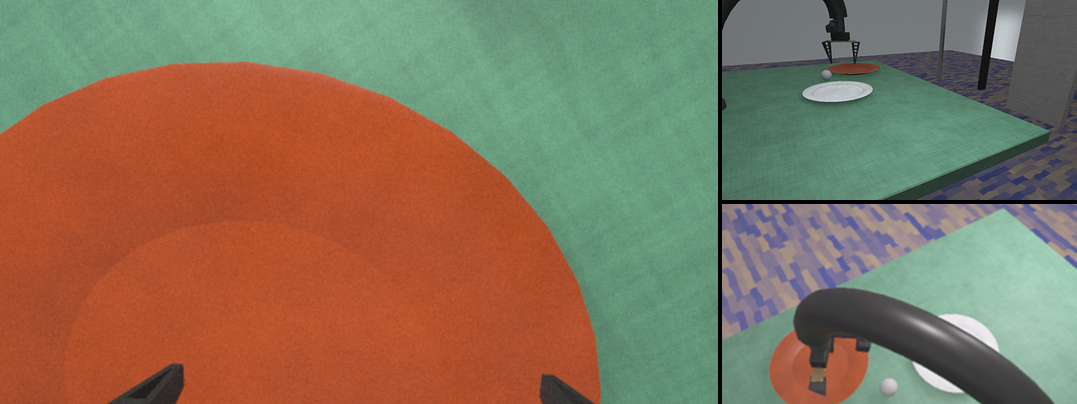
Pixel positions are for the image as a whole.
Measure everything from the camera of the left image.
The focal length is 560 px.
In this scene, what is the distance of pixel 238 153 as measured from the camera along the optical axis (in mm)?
165

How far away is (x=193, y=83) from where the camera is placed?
15.6 cm

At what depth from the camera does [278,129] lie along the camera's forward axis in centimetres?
16.1

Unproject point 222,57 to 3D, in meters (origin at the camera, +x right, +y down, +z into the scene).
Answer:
(-0.041, -0.043, 0.169)

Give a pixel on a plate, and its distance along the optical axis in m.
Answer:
(246, 277), 0.183 m

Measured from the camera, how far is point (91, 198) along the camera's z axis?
6.72 inches

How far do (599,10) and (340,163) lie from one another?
8.7cm

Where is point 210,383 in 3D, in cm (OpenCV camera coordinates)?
(-5.2, 6.3, 19.5)

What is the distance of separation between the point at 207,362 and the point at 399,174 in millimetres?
94

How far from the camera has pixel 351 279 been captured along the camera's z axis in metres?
0.18

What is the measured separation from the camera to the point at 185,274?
0.18 meters

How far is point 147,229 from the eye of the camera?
179 millimetres

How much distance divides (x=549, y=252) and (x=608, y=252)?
29mm

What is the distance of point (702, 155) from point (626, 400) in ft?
0.29

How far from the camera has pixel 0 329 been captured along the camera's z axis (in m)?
0.18
